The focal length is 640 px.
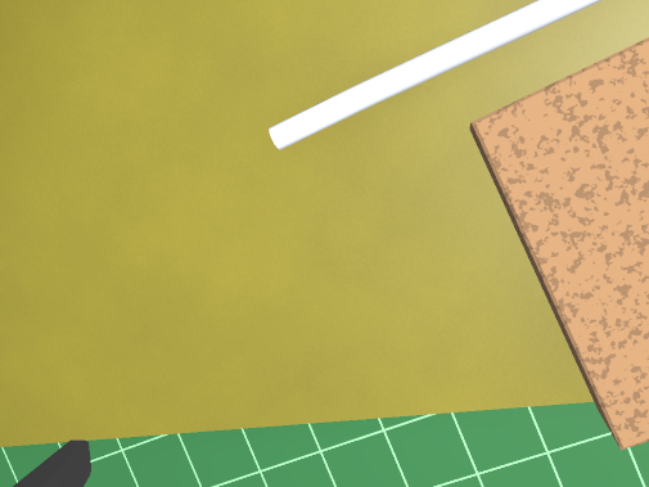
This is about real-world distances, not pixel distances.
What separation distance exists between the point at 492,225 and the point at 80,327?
13.2 cm

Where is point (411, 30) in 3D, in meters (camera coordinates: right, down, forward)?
(0.024, -0.058, 0.173)

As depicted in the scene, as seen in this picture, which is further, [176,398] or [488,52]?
[176,398]

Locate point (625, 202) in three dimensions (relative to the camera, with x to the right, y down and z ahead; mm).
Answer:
(68, -9, 142)

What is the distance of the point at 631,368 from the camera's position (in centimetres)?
14.6

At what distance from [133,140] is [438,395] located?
0.118m

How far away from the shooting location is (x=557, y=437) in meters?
0.180

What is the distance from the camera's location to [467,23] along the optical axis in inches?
6.68

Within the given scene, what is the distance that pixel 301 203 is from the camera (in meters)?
0.185

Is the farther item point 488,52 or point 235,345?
point 235,345

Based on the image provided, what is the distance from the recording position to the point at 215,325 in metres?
0.195

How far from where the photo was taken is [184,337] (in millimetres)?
197

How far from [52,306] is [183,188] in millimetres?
60

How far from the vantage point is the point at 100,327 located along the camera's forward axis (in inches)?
7.99

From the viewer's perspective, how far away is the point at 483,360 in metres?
0.179

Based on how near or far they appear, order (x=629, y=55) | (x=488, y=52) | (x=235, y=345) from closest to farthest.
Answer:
(x=629, y=55)
(x=488, y=52)
(x=235, y=345)

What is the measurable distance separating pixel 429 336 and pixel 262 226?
2.28 inches
